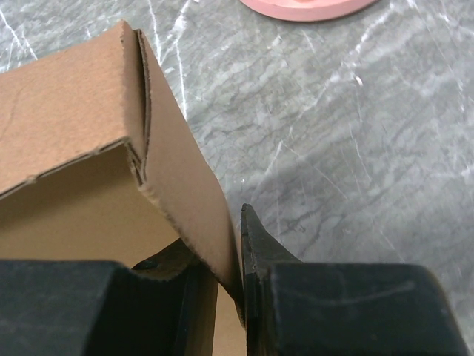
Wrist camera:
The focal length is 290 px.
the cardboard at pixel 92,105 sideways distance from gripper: left 2.9 centimetres
